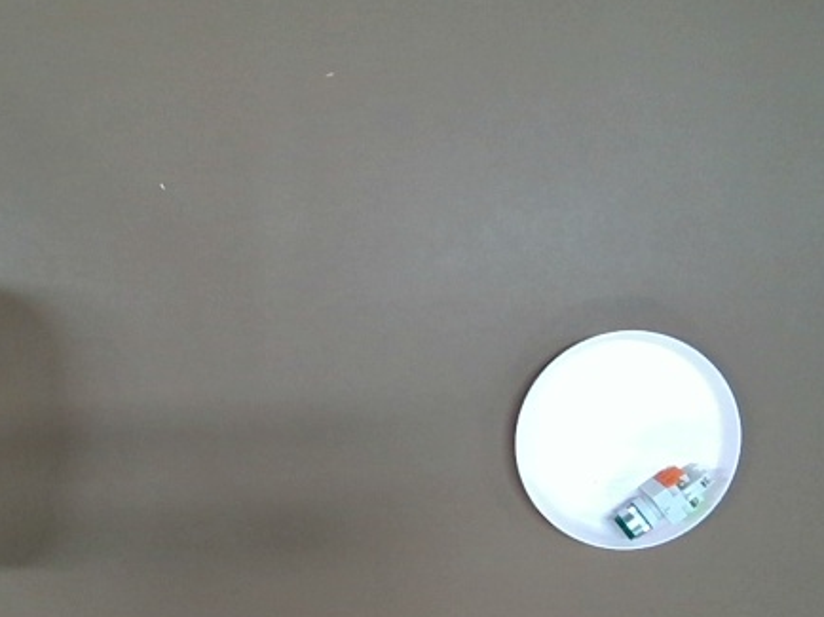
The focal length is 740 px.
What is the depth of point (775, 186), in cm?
58.9
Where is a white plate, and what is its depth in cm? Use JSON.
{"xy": [629, 405], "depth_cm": 61.5}
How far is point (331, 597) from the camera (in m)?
0.661
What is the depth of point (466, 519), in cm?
64.4
